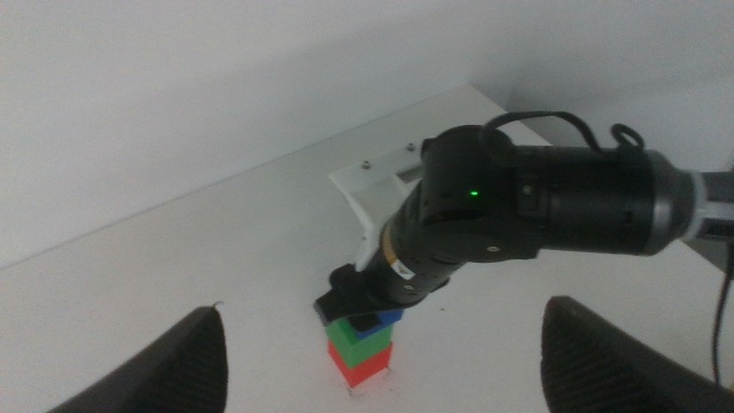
Approach-axis distance from fingertips to the white bracket located at (369, 192), please. Tell me briefly. Answer: 27.5 cm in the pointing direction.
